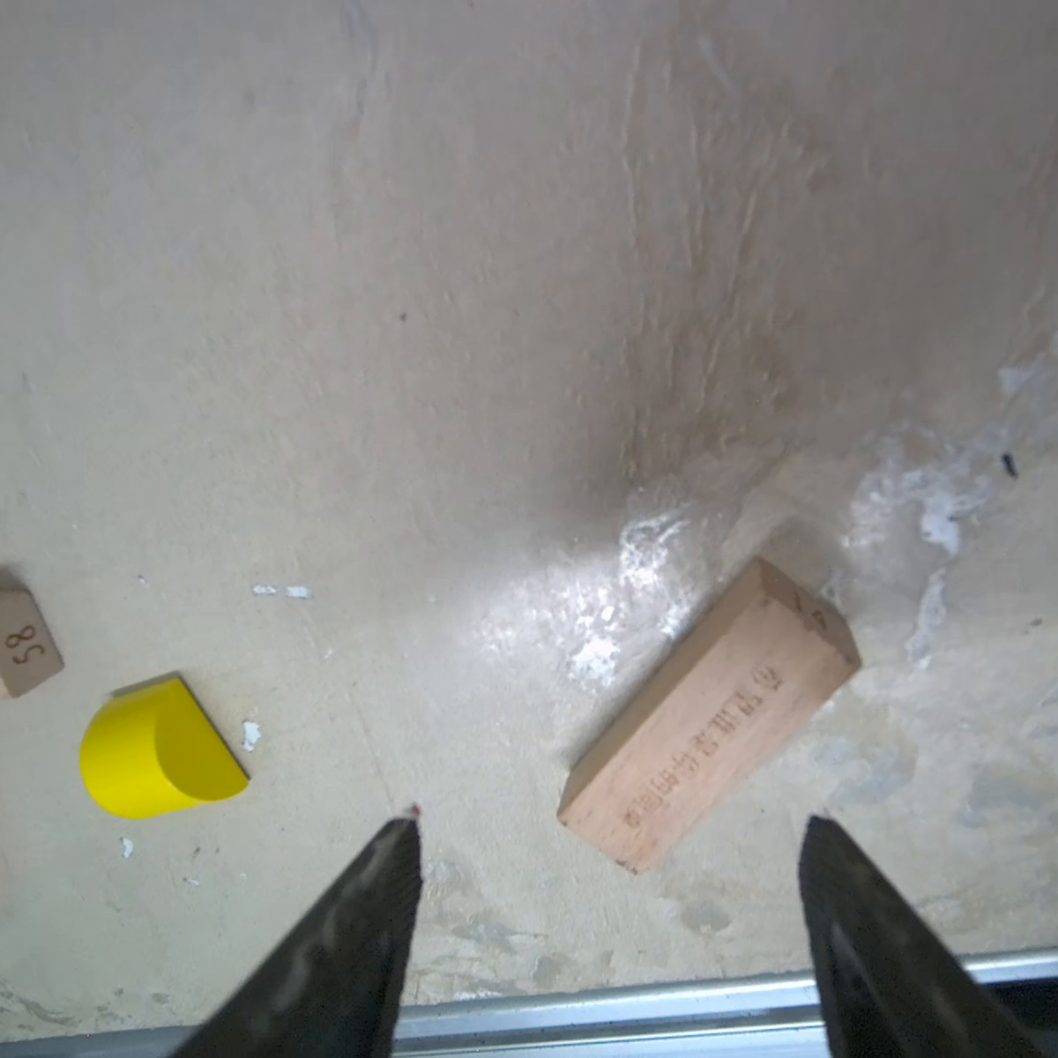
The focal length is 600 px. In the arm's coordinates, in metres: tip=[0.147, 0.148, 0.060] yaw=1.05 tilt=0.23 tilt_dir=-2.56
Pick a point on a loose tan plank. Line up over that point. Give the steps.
Loose tan plank: at (710, 713)
Spot straight below the gripper: (640, 707)
Error right in the picture ≈ 0.015 m
Error up in the picture ≈ 0.002 m
Picture right, in the arm's axes = (cos(yaw), sin(yaw)) = (cos(1.05), sin(1.05)) = (0.498, 0.867)
Picture up, in the arm's axes = (-sin(yaw), cos(yaw)) = (-0.867, 0.498)
Move = error right × picture right + error up × picture up = 0.015 × (0.498, 0.867) + 0.002 × (-0.867, 0.498) = (0.006, 0.014) m
Goal = tip + move = (0.147, 0.148) + (0.006, 0.014) = (0.153, 0.162) m
Length of the move = √(0.006² + 0.014²) = 0.015 m
Already lined up (within 0.02 m)? 0.015 < 0.02, so yes
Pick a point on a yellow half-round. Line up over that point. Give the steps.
Yellow half-round: at (160, 761)
Spot straight below the gripper: (640, 707)
Error right in the picture ≈ -0.124 m
Error up in the picture ≈ -0.029 m
Picture right, in the arm's axes = (cos(yaw), sin(yaw)) = (cos(1.05), sin(1.05)) = (0.498, 0.867)
Picture up, in the arm's axes = (-sin(yaw), cos(yaw)) = (-0.867, 0.498)
Move = error right × picture right + error up × picture up = -0.124 × (0.498, 0.867) + (-0.029) × (-0.867, 0.498) = (-0.037, -0.122) m
Goal = tip + move = (0.147, 0.148) + (-0.037, -0.122) = (0.110, 0.026) m
Length of the move = √((-0.037)² + (-0.122)²) = 0.127 m
Already lined up (within 0.02 m)? 0.127 ≥ 0.02, so no
